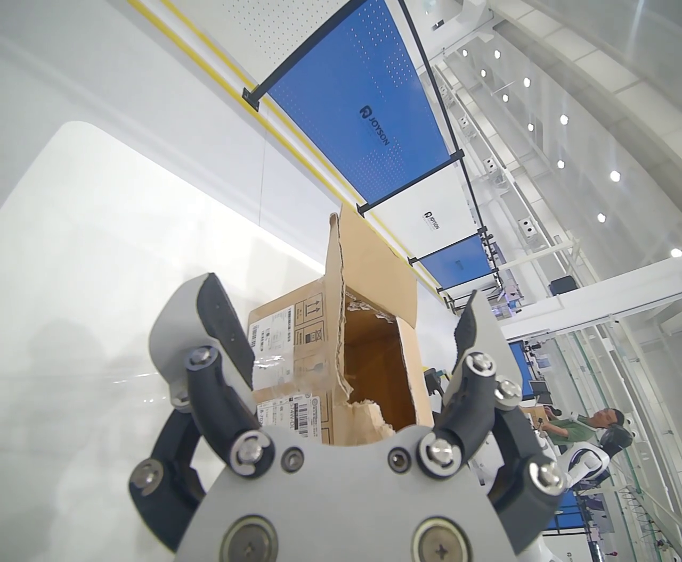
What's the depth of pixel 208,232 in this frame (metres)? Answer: Approximately 0.40 m.
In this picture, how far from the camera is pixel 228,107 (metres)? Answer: Approximately 1.59 m.
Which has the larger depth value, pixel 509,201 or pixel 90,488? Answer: Pixel 509,201.
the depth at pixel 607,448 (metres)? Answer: Approximately 1.89 m.
